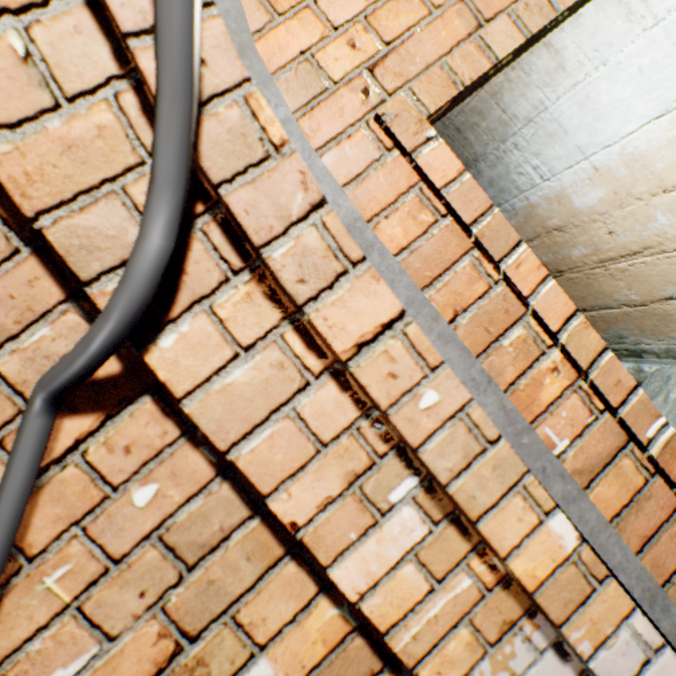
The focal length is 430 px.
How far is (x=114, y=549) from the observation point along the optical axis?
688mm

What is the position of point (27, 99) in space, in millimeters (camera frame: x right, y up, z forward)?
(-378, 290, 476)

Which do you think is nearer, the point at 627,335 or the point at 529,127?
the point at 529,127

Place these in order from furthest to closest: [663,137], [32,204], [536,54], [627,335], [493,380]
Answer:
[627,335]
[536,54]
[663,137]
[493,380]
[32,204]

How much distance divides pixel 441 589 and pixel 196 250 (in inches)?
25.5

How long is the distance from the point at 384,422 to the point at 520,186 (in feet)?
8.85

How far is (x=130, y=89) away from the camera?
52cm

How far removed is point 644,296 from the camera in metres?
2.74

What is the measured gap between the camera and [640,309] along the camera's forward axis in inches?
112

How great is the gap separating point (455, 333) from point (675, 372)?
2728 mm

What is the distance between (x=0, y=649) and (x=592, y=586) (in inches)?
36.0

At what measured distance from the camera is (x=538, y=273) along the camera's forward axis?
3.31 feet

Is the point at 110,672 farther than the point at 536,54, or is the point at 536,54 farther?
the point at 536,54

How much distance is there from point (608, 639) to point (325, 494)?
19.5 inches

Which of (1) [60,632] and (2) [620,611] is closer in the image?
(1) [60,632]

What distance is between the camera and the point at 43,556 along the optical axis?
66cm

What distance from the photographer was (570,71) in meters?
2.08

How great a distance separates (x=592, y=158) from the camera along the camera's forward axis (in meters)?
2.33

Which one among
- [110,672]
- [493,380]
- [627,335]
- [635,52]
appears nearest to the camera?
[110,672]

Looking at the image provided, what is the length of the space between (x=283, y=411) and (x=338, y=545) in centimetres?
22

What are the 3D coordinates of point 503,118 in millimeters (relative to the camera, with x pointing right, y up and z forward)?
(988, 1325, 2561)

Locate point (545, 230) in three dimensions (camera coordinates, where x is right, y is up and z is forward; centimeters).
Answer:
(140, 74, 298)

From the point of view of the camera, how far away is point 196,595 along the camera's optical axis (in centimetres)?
73
